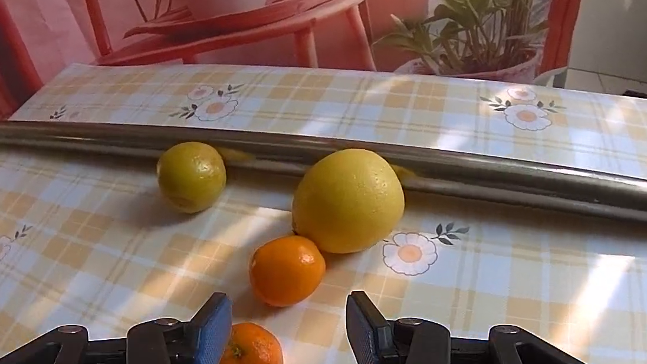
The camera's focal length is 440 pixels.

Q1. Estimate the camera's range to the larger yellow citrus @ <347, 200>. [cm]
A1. The larger yellow citrus @ <347, 200> sits about 21.9cm away.

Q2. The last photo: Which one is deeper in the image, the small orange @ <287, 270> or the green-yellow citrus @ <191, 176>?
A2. The green-yellow citrus is deeper.

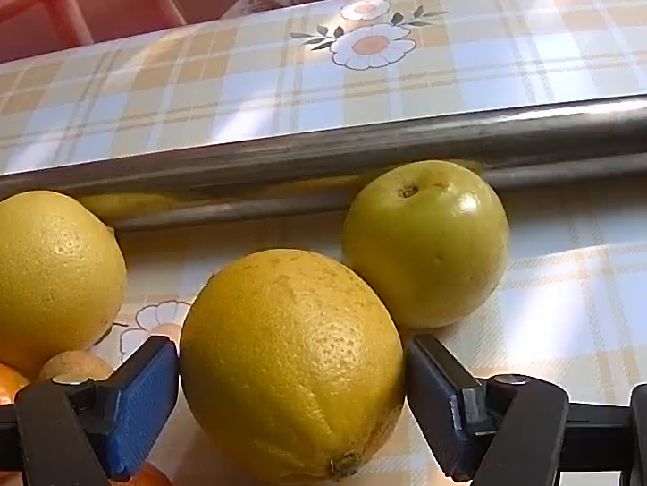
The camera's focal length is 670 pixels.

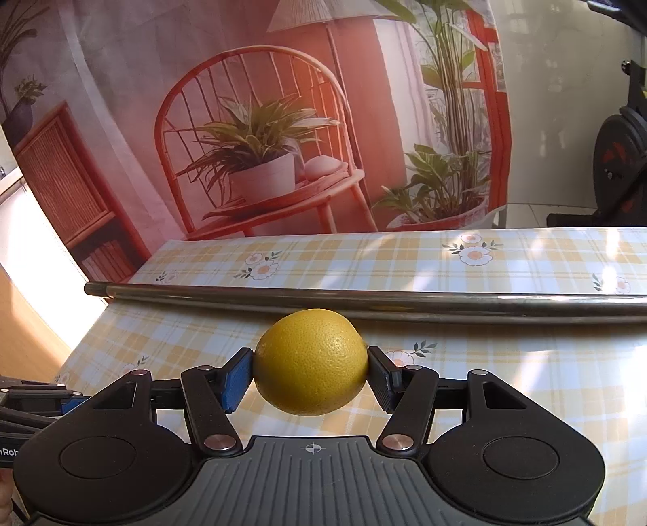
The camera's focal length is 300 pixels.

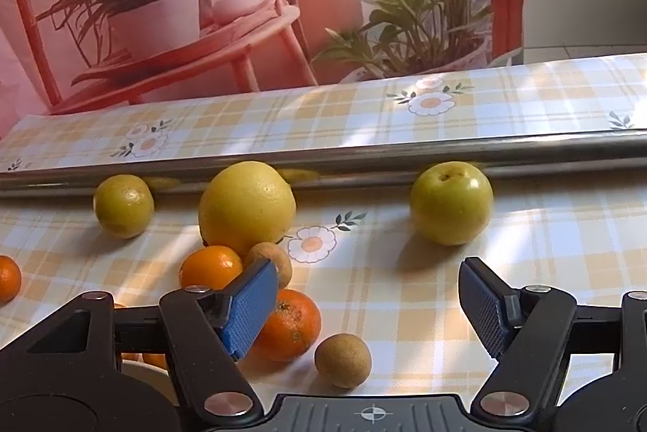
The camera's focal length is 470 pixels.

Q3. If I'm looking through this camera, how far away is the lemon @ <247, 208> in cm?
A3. Roughly 26.2cm.

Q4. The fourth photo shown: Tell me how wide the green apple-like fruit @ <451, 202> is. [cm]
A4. Close to 4.6cm.

